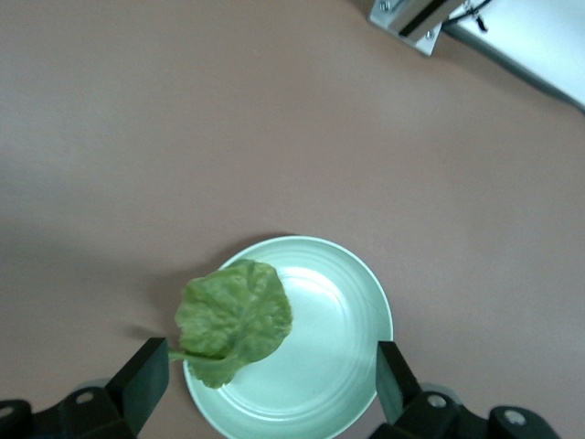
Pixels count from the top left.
- Project the fingertip-to-lettuce at 234,315 vector onto the approach axis: how long is it? Use a full sentence.
- The remaining forward travel before the fingers are even with the lettuce at 234,315 is 13.2 centimetres.
- Should the hand be moved left or right to match up with the lettuce at 234,315? Use a full sentence.
- From the hand's current position, the lettuce at 234,315 is to the left.
